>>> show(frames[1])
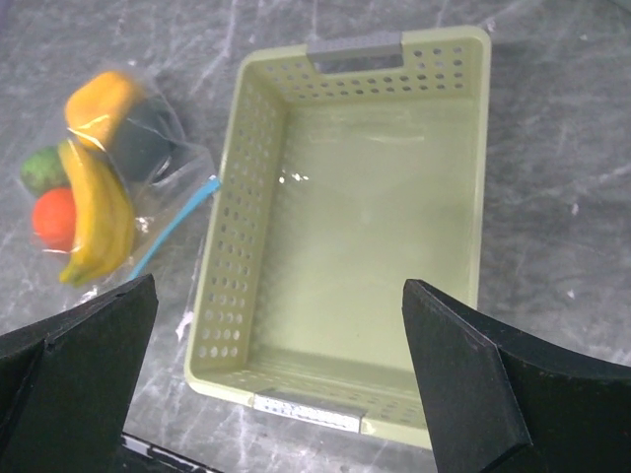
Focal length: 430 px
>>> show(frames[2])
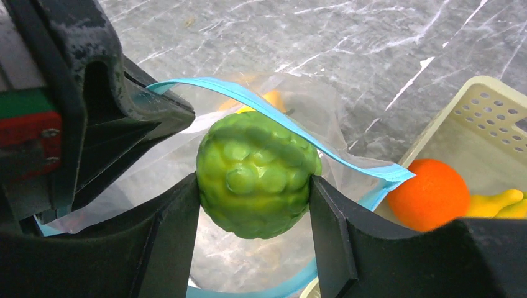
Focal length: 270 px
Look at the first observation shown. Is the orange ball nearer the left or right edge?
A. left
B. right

A.

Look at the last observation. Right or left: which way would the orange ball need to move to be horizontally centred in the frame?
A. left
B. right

A.

